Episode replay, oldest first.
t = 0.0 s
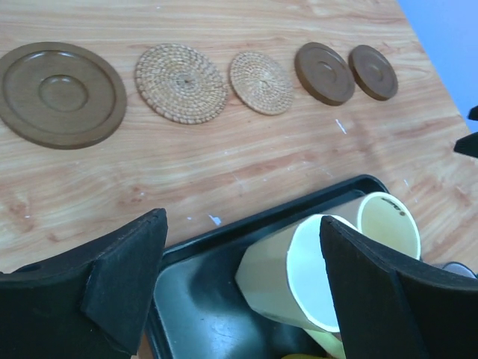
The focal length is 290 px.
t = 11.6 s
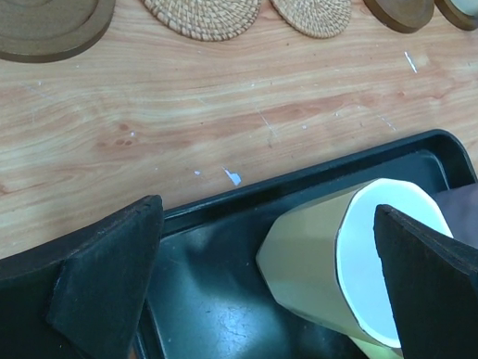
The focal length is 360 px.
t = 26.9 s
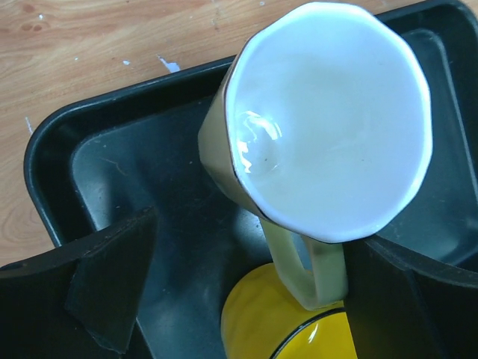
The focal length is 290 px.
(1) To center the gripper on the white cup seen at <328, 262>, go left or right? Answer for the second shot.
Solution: Hmm, right.
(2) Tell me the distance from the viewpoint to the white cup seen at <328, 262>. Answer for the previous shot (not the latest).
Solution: 0.168 metres from the camera.
